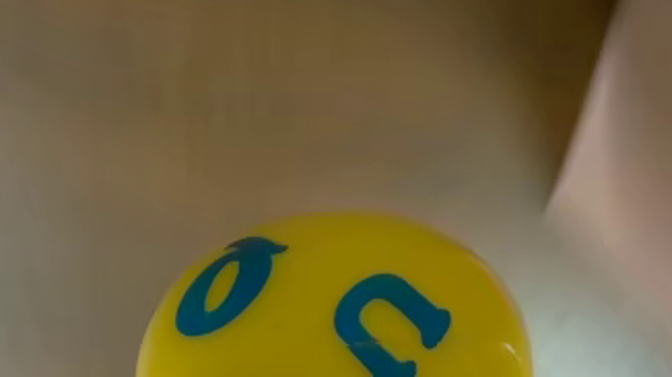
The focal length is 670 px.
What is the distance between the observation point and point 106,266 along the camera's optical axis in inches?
9.03

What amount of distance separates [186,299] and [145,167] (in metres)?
0.153

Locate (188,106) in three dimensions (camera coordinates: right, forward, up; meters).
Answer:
(-0.047, 0.214, 0.026)

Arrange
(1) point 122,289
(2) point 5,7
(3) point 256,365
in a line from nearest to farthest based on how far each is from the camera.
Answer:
1. (3) point 256,365
2. (2) point 5,7
3. (1) point 122,289

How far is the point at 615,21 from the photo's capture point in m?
0.213

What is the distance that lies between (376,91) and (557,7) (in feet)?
0.204

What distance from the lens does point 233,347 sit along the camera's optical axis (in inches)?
2.67

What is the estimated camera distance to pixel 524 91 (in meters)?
0.218

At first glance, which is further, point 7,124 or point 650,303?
point 650,303

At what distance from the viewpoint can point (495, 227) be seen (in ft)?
0.764

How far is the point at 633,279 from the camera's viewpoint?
242 millimetres

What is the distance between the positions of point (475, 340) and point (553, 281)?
18.2 cm

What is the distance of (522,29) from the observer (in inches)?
8.36

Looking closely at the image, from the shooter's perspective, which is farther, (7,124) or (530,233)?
(530,233)

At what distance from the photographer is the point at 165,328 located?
0.073 m

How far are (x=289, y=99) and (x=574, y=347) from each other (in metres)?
0.142

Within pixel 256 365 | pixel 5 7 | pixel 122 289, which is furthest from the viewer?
pixel 122 289

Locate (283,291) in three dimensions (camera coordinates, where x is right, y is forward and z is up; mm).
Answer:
(-6, 70, -11)

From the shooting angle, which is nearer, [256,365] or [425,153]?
[256,365]

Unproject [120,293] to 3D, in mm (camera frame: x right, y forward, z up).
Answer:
(-75, 233, -37)

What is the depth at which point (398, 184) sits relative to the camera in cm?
22.6

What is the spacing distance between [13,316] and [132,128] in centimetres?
8.2

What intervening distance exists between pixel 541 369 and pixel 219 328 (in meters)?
0.212
